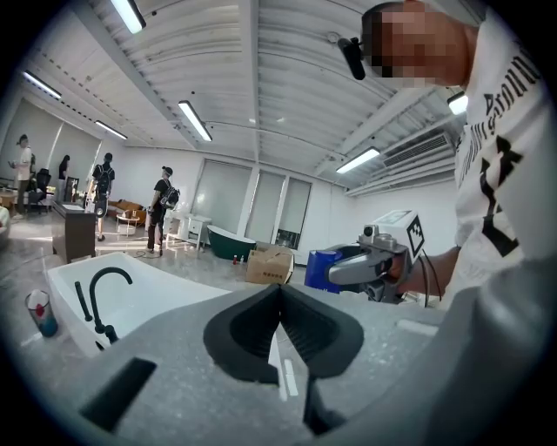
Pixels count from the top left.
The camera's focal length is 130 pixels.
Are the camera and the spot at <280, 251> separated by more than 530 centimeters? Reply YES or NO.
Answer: NO
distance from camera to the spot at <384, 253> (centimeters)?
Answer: 15.8
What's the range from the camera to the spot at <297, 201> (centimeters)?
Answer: 408.7
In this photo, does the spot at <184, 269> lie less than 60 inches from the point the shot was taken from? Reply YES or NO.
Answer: NO
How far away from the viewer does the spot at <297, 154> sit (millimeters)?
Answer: 3154
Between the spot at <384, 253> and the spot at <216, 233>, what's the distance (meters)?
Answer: 3.188
